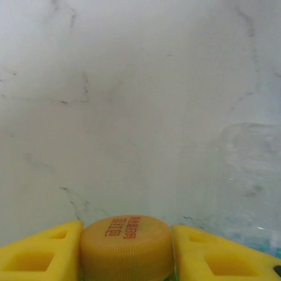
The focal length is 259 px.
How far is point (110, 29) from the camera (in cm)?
11.2
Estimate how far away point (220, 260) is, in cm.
7.1
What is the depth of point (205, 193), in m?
0.145
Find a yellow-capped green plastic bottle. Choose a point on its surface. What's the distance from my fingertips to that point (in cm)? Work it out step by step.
Where the fingertips would meet: pixel (129, 237), depth ≈ 9.5 cm
Yellow-capped green plastic bottle: pixel (127, 253), depth ≈ 7.4 cm
Ahead = object depth − fingertip depth = 7.4 − 9.5 = -2.1 cm
Right of the fingertips ≈ -0.1 cm
Down from the fingertips ≈ -0.2 cm
Total distance = √(ahead² + right² + down²) = √((-2.1)² + (-0.1)² + (-0.2)²) = 2.1 cm
